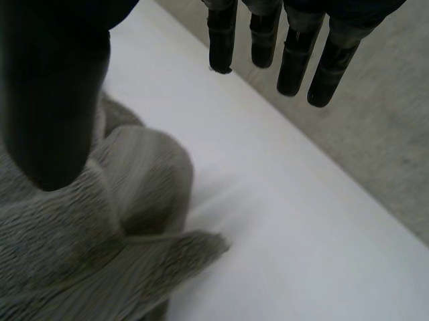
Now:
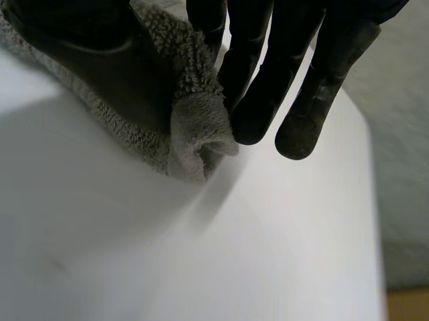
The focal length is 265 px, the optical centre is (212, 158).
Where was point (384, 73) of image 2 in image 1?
out of view
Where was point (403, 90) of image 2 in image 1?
out of view
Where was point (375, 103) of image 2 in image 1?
out of view
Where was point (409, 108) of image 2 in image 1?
out of view
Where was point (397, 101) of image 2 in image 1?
out of view
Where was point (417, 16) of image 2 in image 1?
out of view
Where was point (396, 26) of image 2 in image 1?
out of view
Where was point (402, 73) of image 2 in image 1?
out of view
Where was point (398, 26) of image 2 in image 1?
out of view
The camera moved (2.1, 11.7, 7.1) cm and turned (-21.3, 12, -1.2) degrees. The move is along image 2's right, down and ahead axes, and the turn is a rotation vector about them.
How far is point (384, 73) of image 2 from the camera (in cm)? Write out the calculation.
In image 1: out of view, so can't triangulate
Depth: about 57.1 cm
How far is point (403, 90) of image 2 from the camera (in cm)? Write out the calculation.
In image 1: out of view, so can't triangulate
Depth: about 57.2 cm
